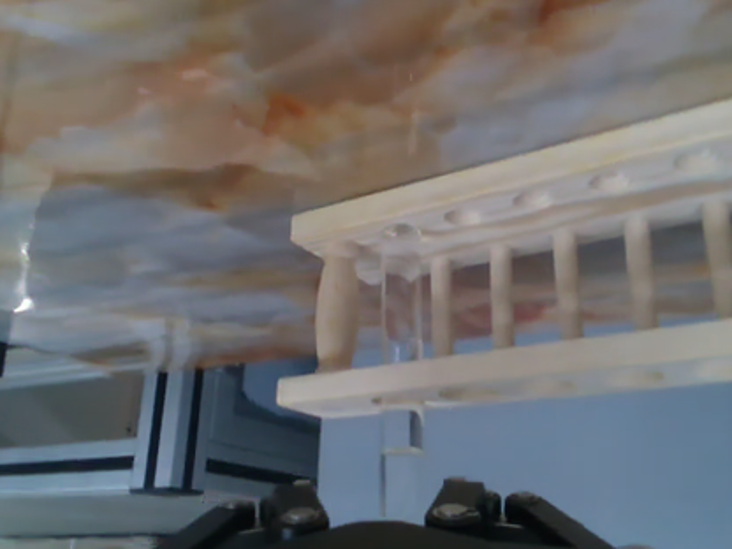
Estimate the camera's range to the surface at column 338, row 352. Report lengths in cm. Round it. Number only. 32
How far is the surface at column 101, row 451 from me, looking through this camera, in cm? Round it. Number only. 73
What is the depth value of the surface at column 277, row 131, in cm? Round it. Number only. 28
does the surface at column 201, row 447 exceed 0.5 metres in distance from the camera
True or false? True.
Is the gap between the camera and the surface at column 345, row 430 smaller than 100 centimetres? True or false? True.
